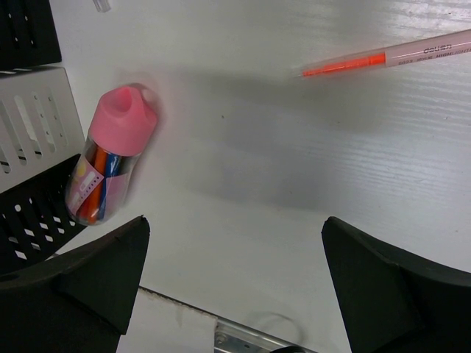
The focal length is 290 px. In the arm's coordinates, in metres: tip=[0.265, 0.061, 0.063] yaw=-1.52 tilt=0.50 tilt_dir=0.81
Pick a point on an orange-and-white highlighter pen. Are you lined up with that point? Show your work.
Orange-and-white highlighter pen: at (455, 43)
Where the gripper would land: (274, 160)
Offset right in the picture ≈ 0.090 m
Offset up in the picture ≈ 0.081 m
Picture right, in the arm's axes = (cos(yaw), sin(yaw)) = (cos(-1.52), sin(-1.52)) = (0.051, -0.999)
Picture up, in the arm's axes = (-sin(yaw), cos(yaw)) = (0.999, 0.051)
Move = offset right · picture right + offset up · picture up = 0.090 · (0.051, -0.999) + 0.081 · (0.999, 0.051) = (0.086, -0.086) m
New position = tip + move = (0.265, 0.061) + (0.086, -0.086) = (0.351, -0.025) m
Length of the move = √(0.086² + (-0.086)²) = 0.122 m
Lined up (within 0.02 m)? 0.122 ≥ 0.02, so no
